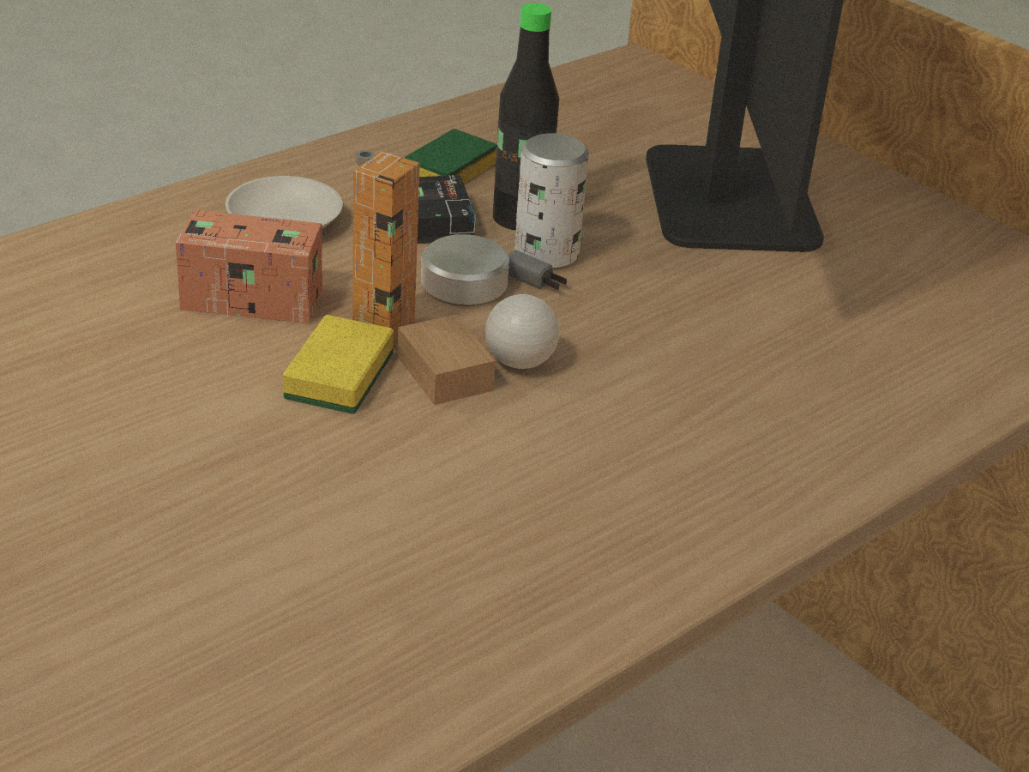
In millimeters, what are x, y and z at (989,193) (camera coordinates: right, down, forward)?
(517, -210, 1762)

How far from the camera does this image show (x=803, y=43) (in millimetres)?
1440

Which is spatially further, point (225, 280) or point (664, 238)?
point (664, 238)

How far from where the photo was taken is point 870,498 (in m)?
1.351

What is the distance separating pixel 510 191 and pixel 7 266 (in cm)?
50.3

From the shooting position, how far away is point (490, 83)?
3.624m

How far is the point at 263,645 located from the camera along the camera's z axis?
116.7 cm

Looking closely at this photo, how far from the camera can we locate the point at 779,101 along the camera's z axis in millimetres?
1525

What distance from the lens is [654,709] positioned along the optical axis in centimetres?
209.3

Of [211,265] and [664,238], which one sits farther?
[664,238]

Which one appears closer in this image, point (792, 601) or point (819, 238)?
point (819, 238)

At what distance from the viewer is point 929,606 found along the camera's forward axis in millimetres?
2044

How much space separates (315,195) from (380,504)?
0.495 m

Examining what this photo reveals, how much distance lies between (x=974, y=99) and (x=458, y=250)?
598mm

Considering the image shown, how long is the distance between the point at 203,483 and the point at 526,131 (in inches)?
20.56

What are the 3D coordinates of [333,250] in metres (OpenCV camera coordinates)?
(-0.182, -0.136, 1.625)

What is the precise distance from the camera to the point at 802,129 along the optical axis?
143.4 cm
